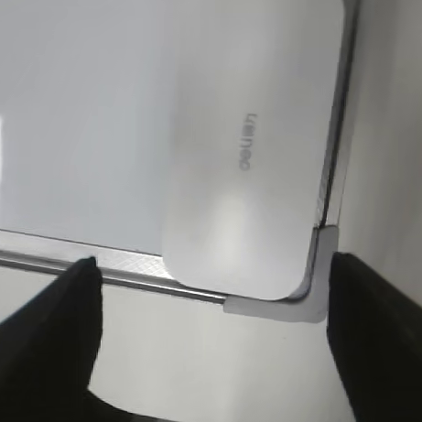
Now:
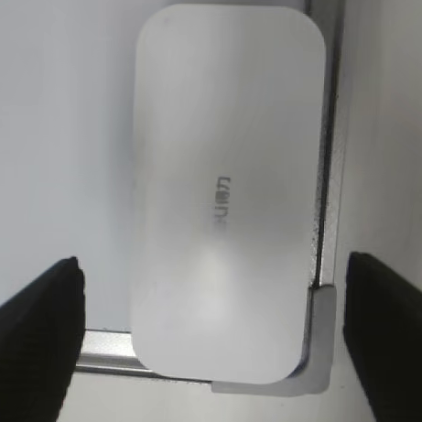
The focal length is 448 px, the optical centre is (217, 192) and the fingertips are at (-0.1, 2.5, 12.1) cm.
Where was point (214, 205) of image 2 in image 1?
[241, 137]
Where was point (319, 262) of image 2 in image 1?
[327, 205]
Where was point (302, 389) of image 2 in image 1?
[302, 317]
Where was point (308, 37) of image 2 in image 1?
[329, 0]
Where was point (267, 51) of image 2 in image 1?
[295, 10]
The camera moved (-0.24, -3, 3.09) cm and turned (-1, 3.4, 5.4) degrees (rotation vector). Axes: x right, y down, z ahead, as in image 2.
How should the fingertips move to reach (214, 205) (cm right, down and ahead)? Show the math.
Match in image 1: (241, 137)
Lens distortion: small
With the camera's turn undone = (241, 137) rotated by (1, -3.4, -5.4) degrees = (209, 128)
Parallax in y = 128 − 205 = -77 px
Pixels from centre = 128 − 192 = -64 px
Depth = (focal length × move down − pixels from centre × move ahead) / parallax = (448 × (-3) − (-64) × 3.09) / (-77) = (-1344 − (-197.76)) / (-77) = -1146.24 / (-77) = 14.9 cm
Right of the camera = (x − centre x) × depth / focal length = (214 − 217) × 14.9 / 448 = -0.1 cm
Down from the camera = (y − centre y) × depth / focal length = (205 − 192) × 14.9 / 448 = 0.4 cm
From the fingertips = (right, down, depth) − fingertips = (-0.1, 0.4, 14.9) − (-0.1, 2.5, 12.1) = (0.0, -2.1, 2.8) cm
If I closed now, would that point be between the fingertips? no
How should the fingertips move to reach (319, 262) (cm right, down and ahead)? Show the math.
Match in image 1: (327, 205)
Lens distortion: small
With the camera's turn undone = (327, 205) rotated by (1, -3.4, -5.4) degrees = (300, 188)
Parallax in y = 188 − 262 = -74 px
Pixels from centre = 188 − 192 = -4 px
Depth = (focal length × move down − pixels from centre × move ahead) / parallax = (448 × (-3) − (-4) × 3.09) / (-74) = (-1344 − (-12.36)) / (-74) = -1331.64 / (-74) = 18.0 cm
Right of the camera = (x − centre x) × depth / focal length = (319 − 217) × 18.0 / 448 = 4.1 cm
Down from the camera = (y − centre y) × depth / focal length = (262 − 192) × 18.0 / 448 = 2.8 cm
From the fingertips = (right, down, depth) − fingertips = (4.1, 2.8, 18.0) − (-0.1, 2.5, 12.1) = (4.2, 0.3, 5.9) cm
If I closed now, would that point be between the fingertips? no
